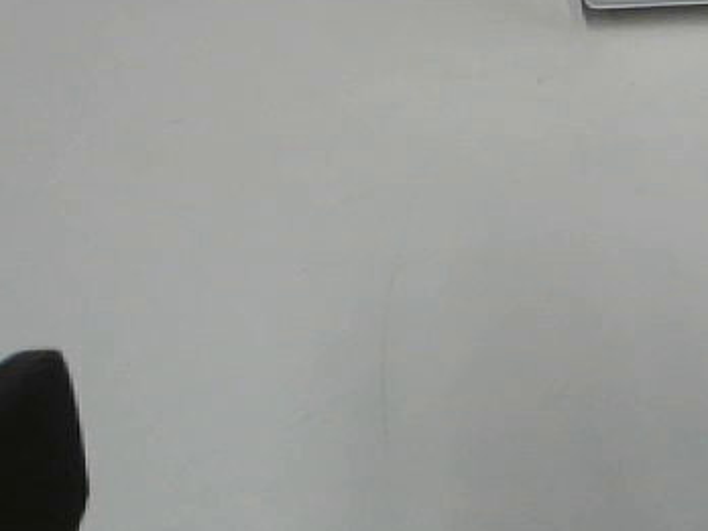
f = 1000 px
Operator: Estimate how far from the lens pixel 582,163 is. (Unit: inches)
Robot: ~18.3 inches
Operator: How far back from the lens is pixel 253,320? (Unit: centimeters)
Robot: ~43.3 centimeters
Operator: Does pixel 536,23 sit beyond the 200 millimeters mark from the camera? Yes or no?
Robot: yes
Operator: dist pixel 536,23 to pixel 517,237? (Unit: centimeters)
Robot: ~14.8 centimeters
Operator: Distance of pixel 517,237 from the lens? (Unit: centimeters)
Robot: ~44.4 centimeters
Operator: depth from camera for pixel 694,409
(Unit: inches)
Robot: ~15.2 inches
